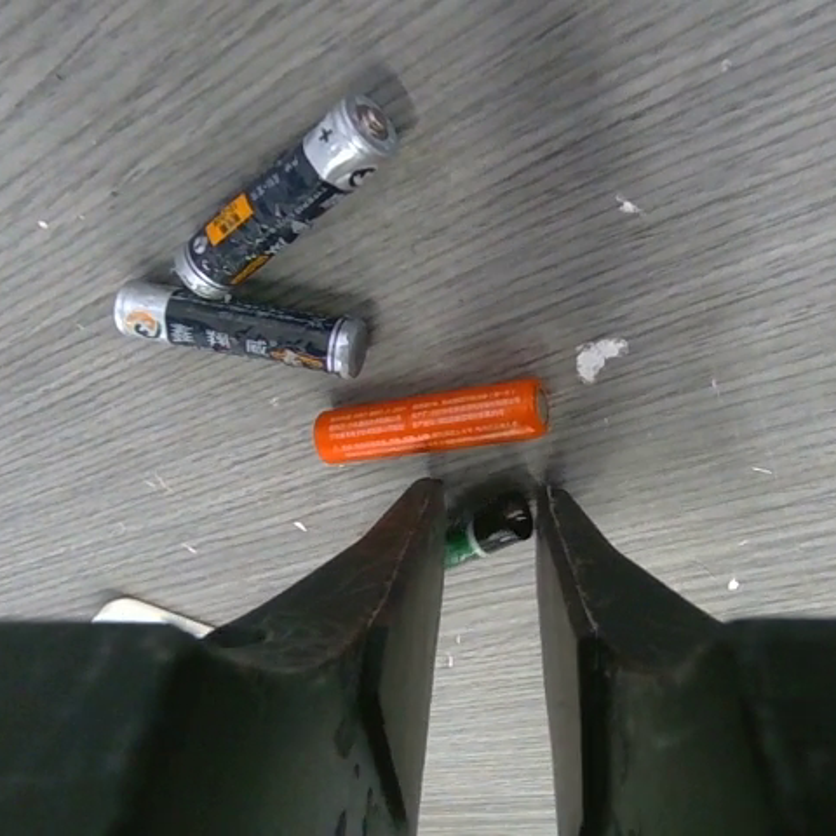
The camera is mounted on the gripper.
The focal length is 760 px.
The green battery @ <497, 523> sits 0.151 meters from the camera.
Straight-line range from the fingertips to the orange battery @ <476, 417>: 0.028 meters.
